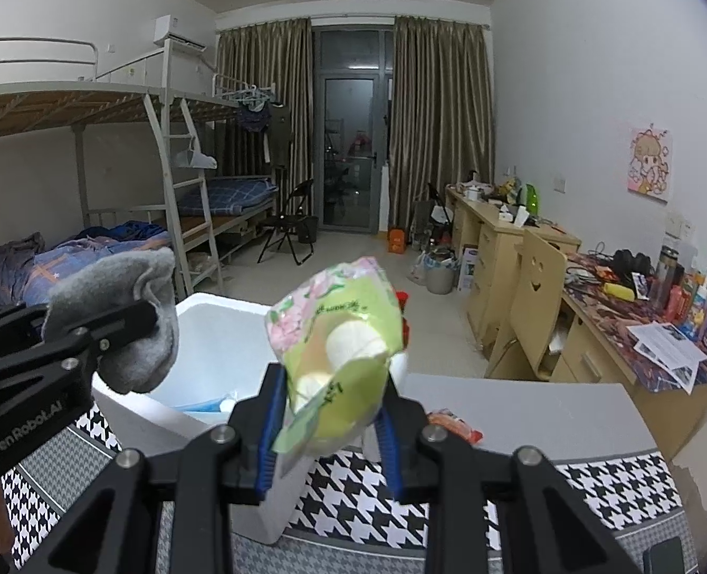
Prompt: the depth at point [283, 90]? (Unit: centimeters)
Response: 322.7 cm

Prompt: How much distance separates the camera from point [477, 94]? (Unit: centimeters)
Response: 299.9 cm

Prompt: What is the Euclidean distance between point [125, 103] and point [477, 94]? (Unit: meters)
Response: 3.414 m

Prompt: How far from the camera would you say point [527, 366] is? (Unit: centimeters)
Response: 137.1 cm

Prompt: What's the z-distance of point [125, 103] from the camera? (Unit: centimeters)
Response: 140.1 cm

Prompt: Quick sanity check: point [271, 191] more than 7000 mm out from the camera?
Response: no

